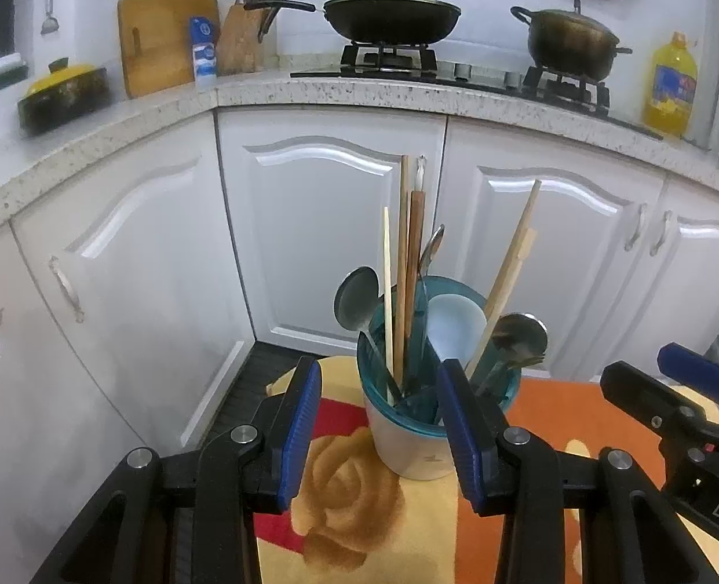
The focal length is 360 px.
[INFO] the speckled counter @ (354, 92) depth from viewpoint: 0.519 m
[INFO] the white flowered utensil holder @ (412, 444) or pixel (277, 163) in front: the white flowered utensil holder @ (412, 444)
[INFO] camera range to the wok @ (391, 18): 0.585 m
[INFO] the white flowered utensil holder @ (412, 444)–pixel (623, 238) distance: 0.626 m
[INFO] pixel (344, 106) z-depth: 0.553 m
